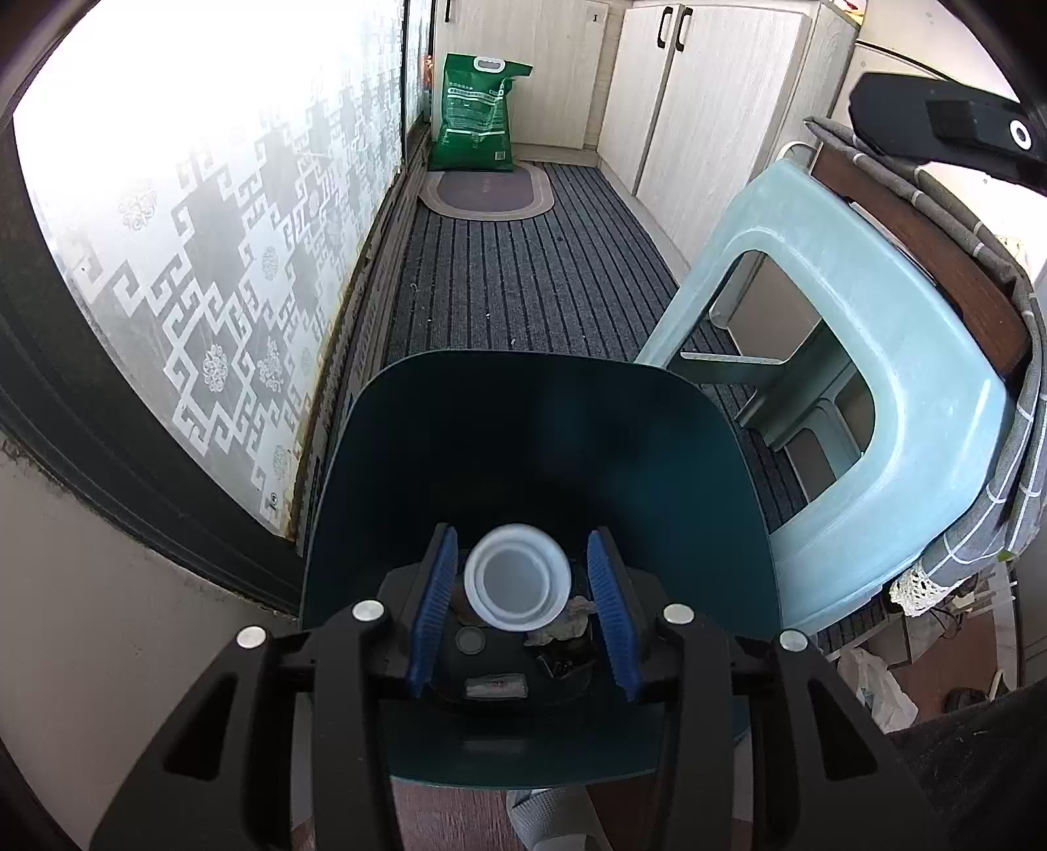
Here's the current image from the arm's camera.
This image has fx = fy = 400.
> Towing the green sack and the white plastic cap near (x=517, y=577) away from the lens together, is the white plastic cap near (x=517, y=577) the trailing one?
yes
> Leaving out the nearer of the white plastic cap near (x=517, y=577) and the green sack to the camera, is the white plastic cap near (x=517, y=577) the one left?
no
